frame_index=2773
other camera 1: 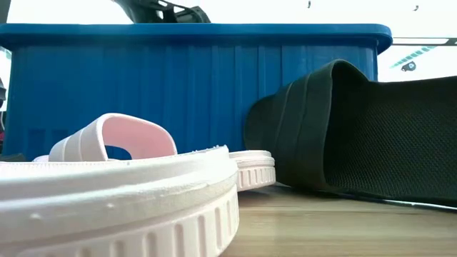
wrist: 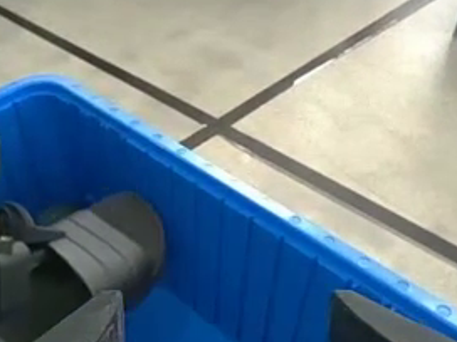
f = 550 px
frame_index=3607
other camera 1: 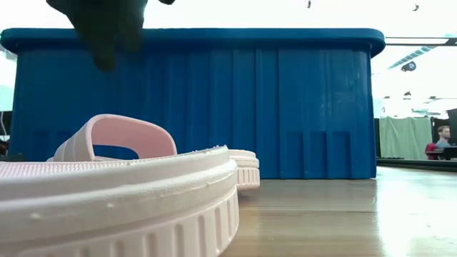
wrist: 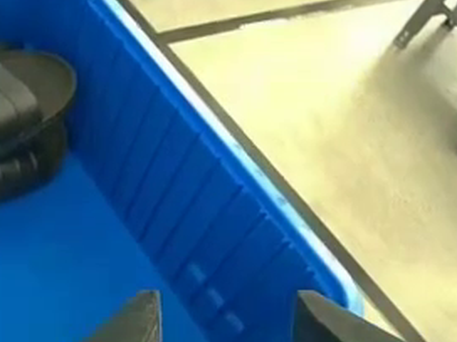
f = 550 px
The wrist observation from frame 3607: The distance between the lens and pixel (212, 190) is 51 cm.
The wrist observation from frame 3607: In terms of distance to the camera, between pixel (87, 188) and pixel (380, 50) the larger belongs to pixel (380, 50).
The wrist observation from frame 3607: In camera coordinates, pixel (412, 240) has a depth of 221 cm.
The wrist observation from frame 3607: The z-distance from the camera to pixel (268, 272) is 49 cm.
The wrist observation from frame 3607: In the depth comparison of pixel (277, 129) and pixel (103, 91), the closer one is pixel (103, 91).
